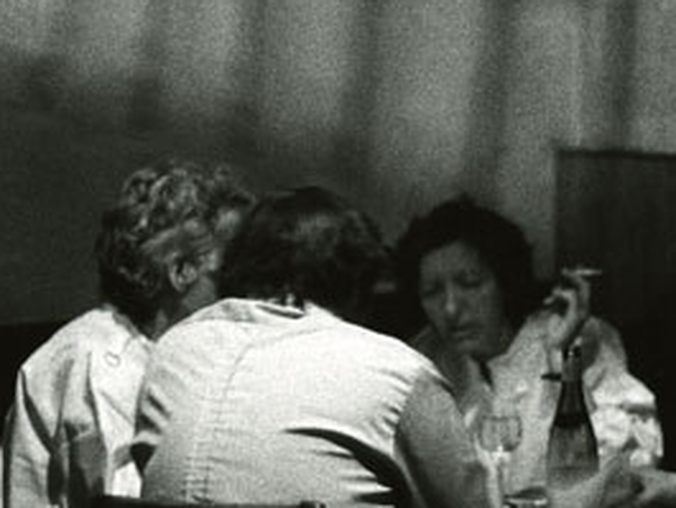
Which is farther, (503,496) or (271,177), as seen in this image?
(271,177)

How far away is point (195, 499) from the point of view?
3.15m

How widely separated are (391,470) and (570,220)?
305cm

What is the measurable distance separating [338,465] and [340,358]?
150 mm

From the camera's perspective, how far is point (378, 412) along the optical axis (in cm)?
314

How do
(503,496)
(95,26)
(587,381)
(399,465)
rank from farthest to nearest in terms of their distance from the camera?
(95,26) > (587,381) > (503,496) > (399,465)

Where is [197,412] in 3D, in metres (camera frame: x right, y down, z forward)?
(-0.20, 0.22, 3.19)

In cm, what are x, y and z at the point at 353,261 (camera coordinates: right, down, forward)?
(2, 1, 332)

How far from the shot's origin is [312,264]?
330 cm

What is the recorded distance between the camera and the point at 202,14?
18.6 feet

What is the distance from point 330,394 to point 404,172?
3005mm

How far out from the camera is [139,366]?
13.1 feet

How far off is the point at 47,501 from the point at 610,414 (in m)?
1.21

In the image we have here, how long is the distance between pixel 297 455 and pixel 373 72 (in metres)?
3.03

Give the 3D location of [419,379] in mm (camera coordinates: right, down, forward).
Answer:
(114, 176, 3165)

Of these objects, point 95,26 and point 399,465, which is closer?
point 399,465

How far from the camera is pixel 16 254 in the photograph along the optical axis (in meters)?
5.26

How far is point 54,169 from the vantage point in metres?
5.35

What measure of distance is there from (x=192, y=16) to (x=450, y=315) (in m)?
1.32

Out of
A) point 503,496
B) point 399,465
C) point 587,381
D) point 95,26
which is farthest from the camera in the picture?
point 95,26

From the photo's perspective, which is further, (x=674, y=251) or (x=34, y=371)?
(x=674, y=251)

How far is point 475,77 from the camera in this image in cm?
623

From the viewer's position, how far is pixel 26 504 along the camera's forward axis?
3.97 m
